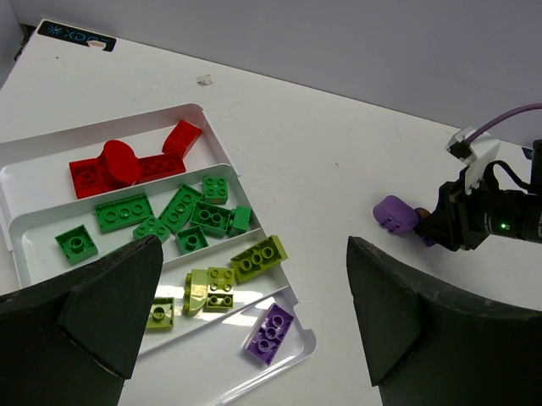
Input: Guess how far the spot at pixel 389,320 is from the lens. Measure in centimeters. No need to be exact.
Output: 10 centimeters
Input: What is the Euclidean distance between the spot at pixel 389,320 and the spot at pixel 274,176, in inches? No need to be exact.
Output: 17 inches
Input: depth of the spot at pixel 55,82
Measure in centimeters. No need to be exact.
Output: 48 centimeters
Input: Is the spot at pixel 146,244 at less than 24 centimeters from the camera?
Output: yes
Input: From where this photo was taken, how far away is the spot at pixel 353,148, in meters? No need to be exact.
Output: 0.59 meters
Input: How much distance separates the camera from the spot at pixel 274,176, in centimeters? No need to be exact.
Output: 51 centimeters
